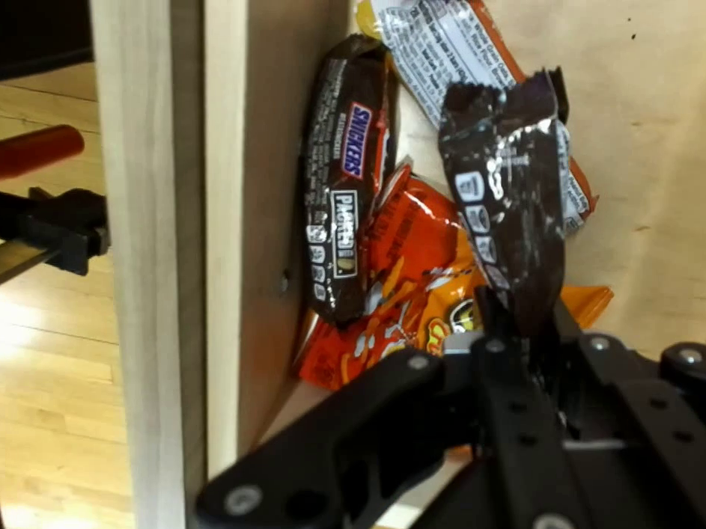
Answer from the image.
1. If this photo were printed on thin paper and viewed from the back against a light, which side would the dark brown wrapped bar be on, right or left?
Left
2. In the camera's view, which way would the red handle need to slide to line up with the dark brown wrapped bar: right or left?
Right
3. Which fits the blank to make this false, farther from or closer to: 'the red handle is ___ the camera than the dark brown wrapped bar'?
Closer to
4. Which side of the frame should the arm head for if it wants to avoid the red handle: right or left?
Right
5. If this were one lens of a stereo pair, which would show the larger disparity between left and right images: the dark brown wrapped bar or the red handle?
The dark brown wrapped bar
